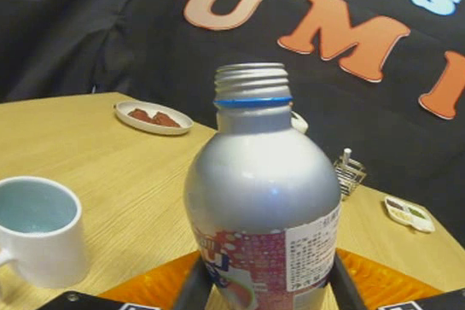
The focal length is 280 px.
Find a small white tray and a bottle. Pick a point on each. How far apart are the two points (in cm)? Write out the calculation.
Small white tray: pixel (409, 213), depth ≈ 71.1 cm
Bottle: pixel (264, 205), depth ≈ 9.5 cm
Difference in the image plane ≈ 47.7 cm
Depth difference = 71.1 − 9.5 = 61.6 cm
Total distance = √(difference in the image plane² + depth difference²) = √(47.7² + 61.6²) = 77.9 cm
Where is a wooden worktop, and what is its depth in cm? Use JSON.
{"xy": [93, 154], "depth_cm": 42.2}
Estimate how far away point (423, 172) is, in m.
0.817
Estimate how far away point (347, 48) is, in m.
0.801
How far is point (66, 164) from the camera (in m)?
0.348
